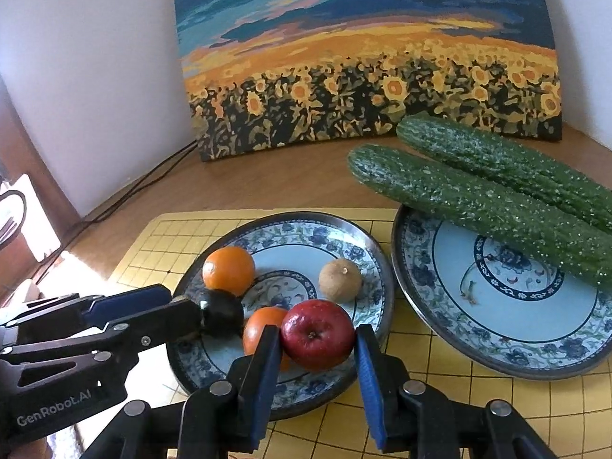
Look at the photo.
Using the wrist camera's axes, express the position of the shiny red apple at (317, 334) relative to the sunflower painting at (301, 39) as left/right, up/down and forward/back distances. Give it in metres. right: 0.020 m; down: 0.284 m; back: 0.164 m
The blue-and-white patterned fruit plate at (524, 319) remains still. In the picture, must the sunflower painting travel down or up to get to it? down
In the camera view, which way is the sunflower painting from the blue-and-white patterned fruit plate at (524, 319): left or right? left
compared to the sunflower painting, is the blue-and-white patterned fruit plate at (524, 319) closer to or farther from the camera? closer
Quick check: is the shiny red apple too wide for fingers that open to 0.053 m? no
